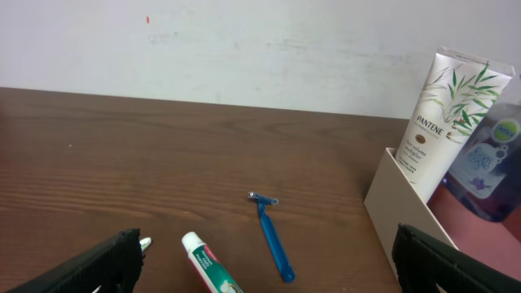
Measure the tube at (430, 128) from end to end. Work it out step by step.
Physical size ≈ 12.5 cm
Edges: (403, 169), (479, 57)
Size in the image = √((479 − 403)² + (169 − 57)²) = 135 px
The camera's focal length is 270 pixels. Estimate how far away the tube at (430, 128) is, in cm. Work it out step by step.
Depth = focal length × physical size / size in the image = 270 × 12.5 / 135 = 25.0 cm
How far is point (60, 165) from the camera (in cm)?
37.9
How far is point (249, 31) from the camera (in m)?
0.532
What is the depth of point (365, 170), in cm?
44.2
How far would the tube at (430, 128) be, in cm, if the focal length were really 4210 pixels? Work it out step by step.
Depth = focal length × physical size / size in the image = 4210 × 12.5 / 135 = 389.8 cm
